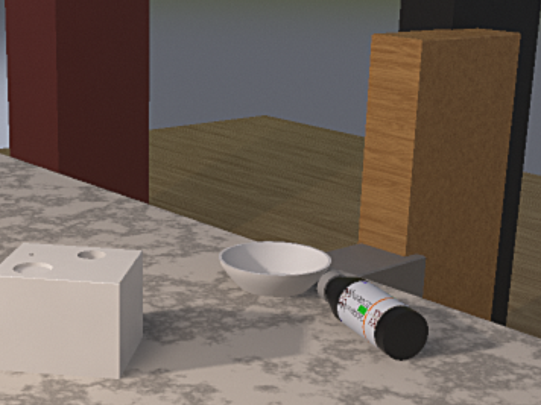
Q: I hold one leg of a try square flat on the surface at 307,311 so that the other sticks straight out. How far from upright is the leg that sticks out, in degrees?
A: 0°
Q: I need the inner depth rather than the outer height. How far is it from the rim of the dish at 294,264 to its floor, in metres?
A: 0.027 m
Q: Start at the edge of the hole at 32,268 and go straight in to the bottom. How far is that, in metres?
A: 0.003 m
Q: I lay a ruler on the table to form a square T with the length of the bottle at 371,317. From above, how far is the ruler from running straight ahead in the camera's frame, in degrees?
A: 66°
